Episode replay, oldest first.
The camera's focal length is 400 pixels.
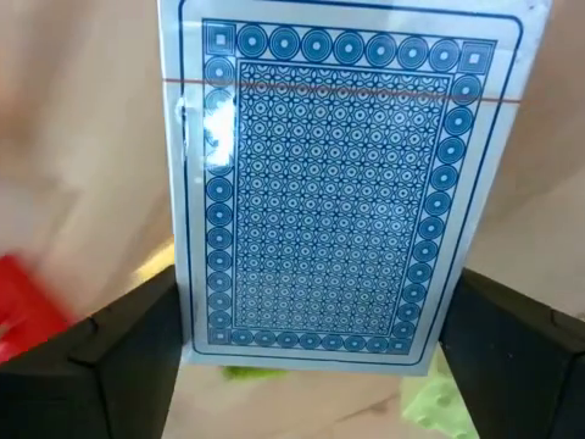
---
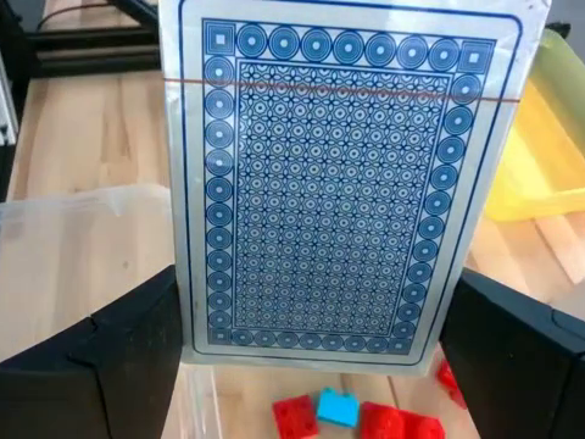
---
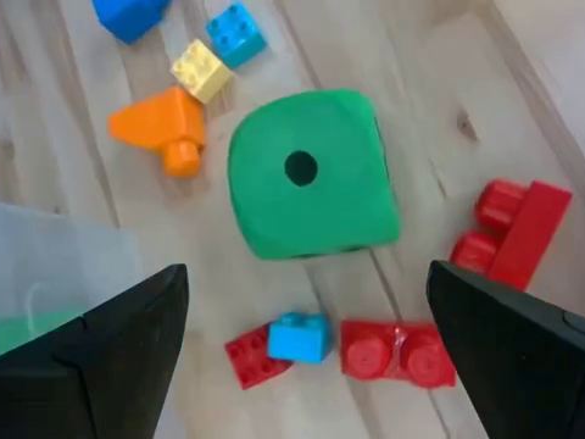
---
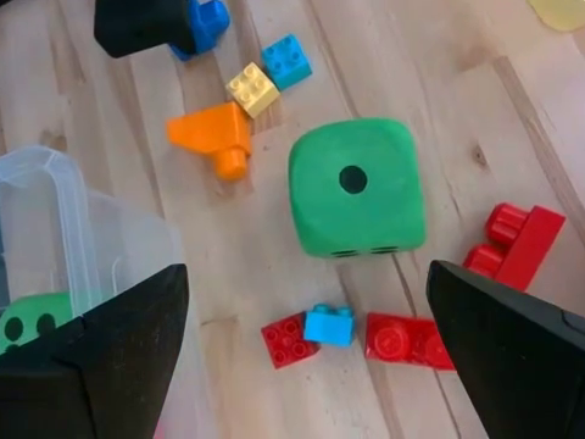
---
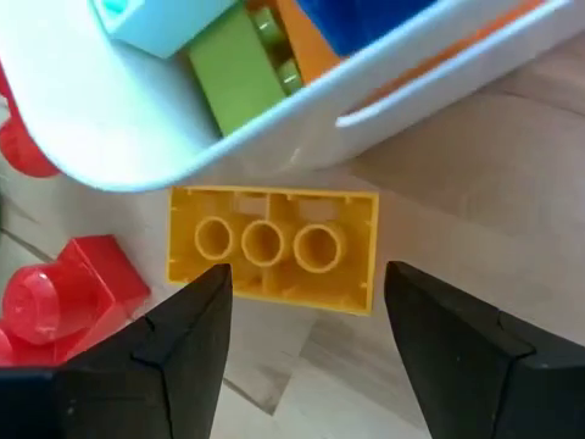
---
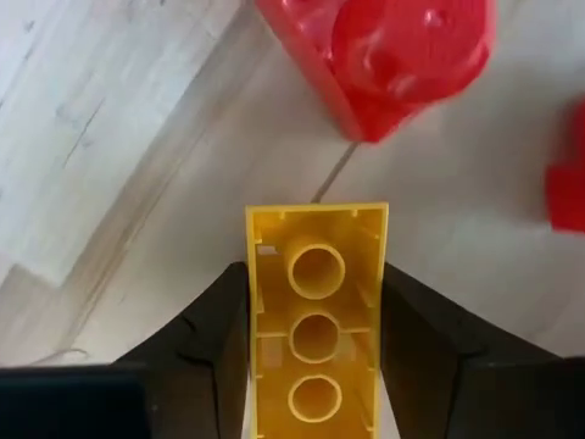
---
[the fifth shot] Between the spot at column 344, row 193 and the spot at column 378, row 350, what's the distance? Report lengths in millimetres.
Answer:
52
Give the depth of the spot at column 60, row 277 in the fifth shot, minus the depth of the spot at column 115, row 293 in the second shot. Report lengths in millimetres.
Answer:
-252
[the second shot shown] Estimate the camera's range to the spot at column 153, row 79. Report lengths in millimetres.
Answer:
533
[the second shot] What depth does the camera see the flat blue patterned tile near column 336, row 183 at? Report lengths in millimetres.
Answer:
79
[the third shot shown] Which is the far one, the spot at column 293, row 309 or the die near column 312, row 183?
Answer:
spot at column 293, row 309
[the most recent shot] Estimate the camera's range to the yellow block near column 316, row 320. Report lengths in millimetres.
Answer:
100
